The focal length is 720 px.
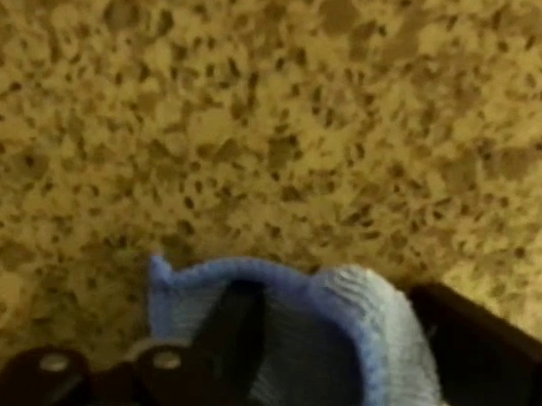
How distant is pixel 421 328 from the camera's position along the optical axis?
0.524 feet

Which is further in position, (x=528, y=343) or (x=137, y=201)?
(x=137, y=201)

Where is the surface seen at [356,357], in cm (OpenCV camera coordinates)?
(1.7, 3.1, 14.3)

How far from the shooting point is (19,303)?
16.0 cm

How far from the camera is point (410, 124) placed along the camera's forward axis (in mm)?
151

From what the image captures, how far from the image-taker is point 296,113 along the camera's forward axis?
14.9 centimetres

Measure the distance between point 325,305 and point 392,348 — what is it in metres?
0.015

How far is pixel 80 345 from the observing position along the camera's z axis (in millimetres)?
165

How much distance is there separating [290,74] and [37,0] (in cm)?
5.1

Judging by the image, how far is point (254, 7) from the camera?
141mm

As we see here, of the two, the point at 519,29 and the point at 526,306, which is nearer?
the point at 519,29

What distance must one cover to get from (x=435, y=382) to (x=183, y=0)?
92 millimetres

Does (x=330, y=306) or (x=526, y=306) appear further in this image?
(x=526, y=306)

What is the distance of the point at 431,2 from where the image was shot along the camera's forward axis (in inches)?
5.61

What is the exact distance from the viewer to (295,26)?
14.2 centimetres

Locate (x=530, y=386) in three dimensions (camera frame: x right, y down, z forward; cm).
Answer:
(3.9, 2.8, 10.9)

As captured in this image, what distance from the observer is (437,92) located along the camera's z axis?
0.149 m

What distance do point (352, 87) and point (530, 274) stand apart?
6.0cm

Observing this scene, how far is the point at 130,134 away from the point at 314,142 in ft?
0.126

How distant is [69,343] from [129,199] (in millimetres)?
40

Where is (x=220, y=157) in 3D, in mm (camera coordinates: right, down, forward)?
(-11, -9, 151)
